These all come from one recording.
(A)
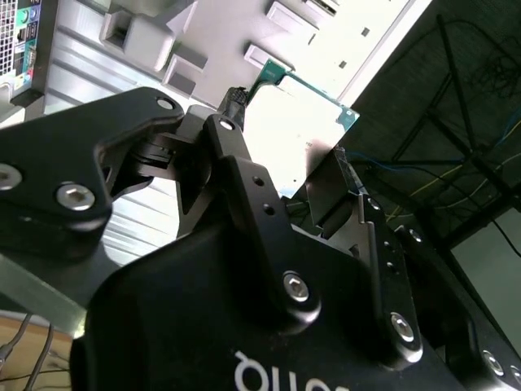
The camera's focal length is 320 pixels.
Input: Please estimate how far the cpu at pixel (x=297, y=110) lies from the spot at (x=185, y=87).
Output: 25.1 centimeters.
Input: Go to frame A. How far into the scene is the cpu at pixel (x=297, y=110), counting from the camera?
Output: 13.7 centimeters.
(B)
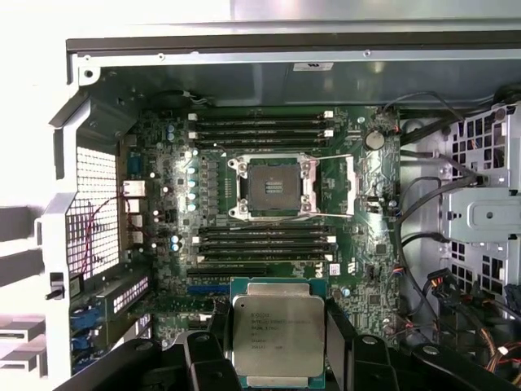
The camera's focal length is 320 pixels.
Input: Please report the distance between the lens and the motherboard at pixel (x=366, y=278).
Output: 36.3 centimeters.
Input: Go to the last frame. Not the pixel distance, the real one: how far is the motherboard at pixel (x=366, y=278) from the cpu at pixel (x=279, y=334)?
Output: 24.8 centimeters.
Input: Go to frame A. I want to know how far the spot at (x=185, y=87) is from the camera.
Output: 35.4 centimeters.
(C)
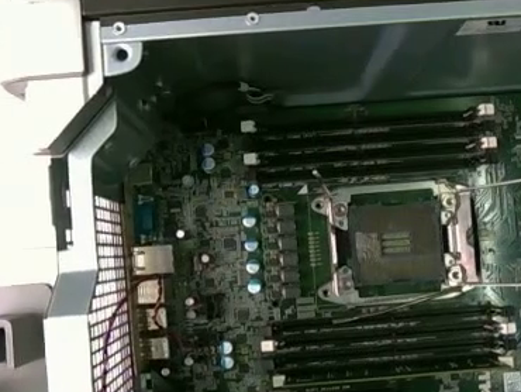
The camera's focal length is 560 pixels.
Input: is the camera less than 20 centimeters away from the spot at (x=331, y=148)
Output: No.
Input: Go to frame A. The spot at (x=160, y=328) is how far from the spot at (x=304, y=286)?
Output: 3.0 centimeters.
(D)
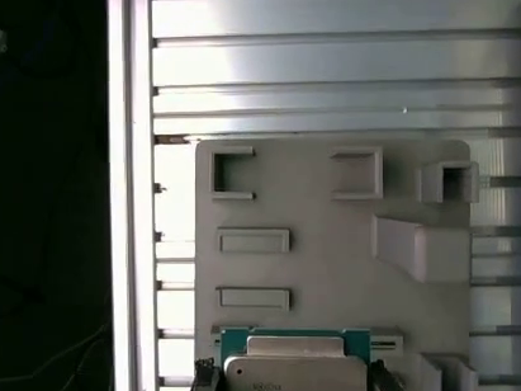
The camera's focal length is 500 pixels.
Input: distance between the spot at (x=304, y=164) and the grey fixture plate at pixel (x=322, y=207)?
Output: 3.7 centimeters.
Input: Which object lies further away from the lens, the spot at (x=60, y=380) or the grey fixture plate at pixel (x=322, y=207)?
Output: The spot at (x=60, y=380).
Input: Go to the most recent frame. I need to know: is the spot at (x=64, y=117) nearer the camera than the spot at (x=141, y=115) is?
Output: No.
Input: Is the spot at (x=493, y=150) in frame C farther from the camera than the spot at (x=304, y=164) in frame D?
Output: No.
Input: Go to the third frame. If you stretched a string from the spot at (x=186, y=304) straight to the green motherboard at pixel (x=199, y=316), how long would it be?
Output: 1.1 centimeters.
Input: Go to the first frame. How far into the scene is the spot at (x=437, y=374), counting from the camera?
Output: 8.0 centimeters.
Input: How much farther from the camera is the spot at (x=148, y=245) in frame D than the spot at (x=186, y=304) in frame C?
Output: 6.4 centimeters.
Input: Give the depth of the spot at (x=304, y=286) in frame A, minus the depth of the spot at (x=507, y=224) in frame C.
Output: -27.9 centimeters.
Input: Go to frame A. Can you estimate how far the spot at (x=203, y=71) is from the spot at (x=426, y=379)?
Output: 35.8 centimeters.
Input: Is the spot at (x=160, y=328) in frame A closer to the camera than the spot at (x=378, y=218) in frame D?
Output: Yes.
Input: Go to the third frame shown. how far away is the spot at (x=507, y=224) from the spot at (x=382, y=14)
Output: 19.3 centimeters.
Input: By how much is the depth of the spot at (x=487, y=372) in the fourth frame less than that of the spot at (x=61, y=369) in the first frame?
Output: 64.4 centimeters.
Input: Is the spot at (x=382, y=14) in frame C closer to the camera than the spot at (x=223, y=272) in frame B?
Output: Yes.
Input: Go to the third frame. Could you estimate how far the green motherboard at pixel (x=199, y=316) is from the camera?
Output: 34.4 centimeters.
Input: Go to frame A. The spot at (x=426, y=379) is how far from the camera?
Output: 7.7 centimeters.
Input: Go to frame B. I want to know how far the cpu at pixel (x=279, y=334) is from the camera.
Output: 14.4 centimeters.
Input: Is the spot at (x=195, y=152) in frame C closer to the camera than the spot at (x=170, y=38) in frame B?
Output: No.
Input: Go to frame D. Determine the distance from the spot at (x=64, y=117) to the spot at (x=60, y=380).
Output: 65.0 centimeters.
